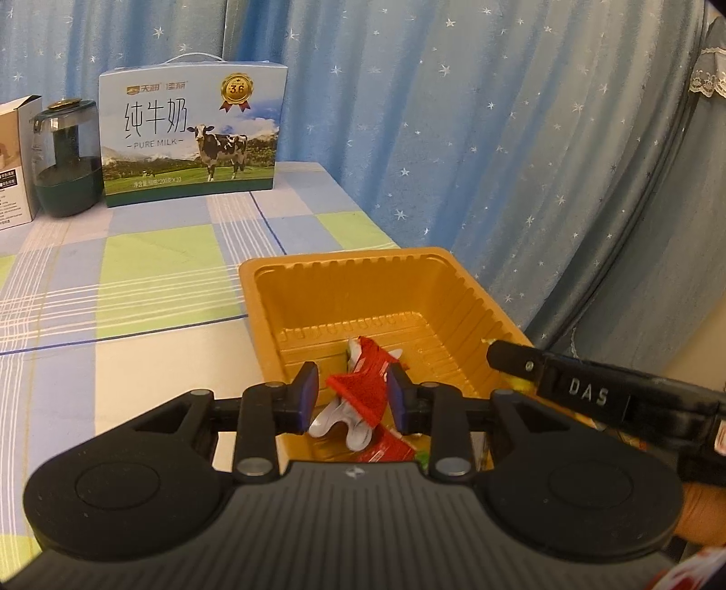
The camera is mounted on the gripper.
the orange plastic tray near (x=354, y=290) depth estimate - 31.9 cm.
the spot at (x=358, y=404) or the blue starred curtain near (x=499, y=136) farther away - The blue starred curtain near (x=499, y=136).
the spot at (x=370, y=101) behind the spot at (x=212, y=66) (depth) - 28.0 cm.
